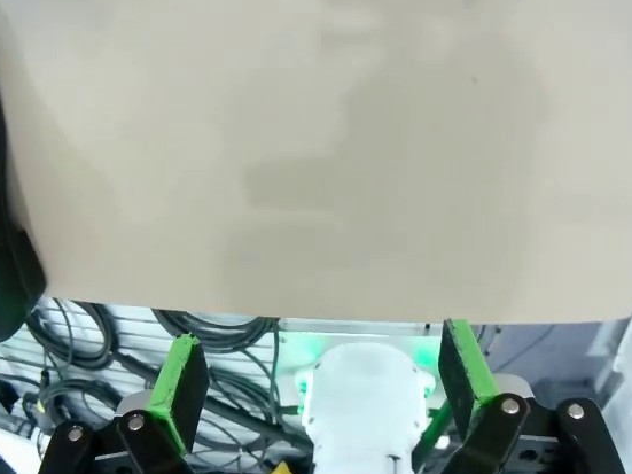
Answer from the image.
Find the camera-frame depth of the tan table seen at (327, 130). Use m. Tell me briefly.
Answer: 0.244 m, roughly.
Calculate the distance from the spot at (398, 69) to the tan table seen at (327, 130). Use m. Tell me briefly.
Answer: Best guess: 0.056 m.
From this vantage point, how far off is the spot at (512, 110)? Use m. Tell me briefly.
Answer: Maybe 0.224 m.
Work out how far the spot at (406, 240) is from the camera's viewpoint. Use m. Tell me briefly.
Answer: I'd estimate 0.275 m.
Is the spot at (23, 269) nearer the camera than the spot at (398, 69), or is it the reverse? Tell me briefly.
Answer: The spot at (398, 69) sits closer.
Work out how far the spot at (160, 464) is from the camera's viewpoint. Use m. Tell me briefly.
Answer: Roughly 0.078 m.
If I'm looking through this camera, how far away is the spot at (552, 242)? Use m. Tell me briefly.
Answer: I'd say 0.262 m.
